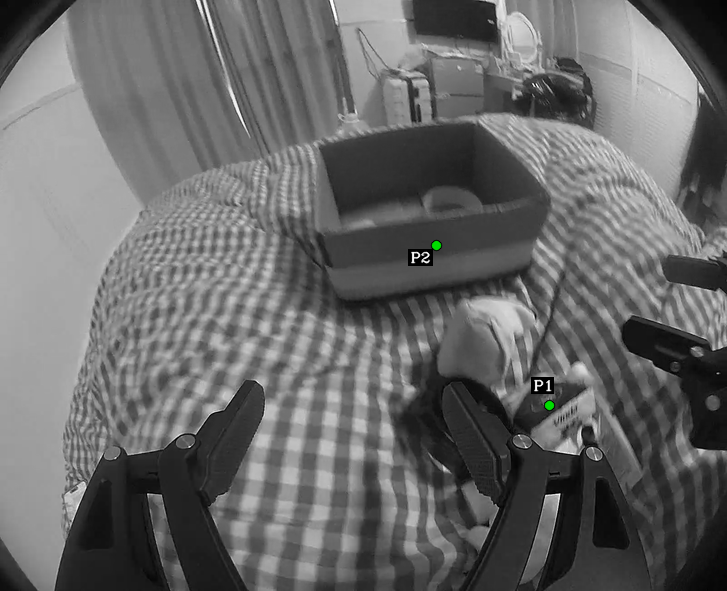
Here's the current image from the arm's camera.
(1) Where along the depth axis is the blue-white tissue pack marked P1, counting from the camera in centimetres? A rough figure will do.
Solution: 14
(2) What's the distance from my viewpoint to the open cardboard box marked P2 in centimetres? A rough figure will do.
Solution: 22
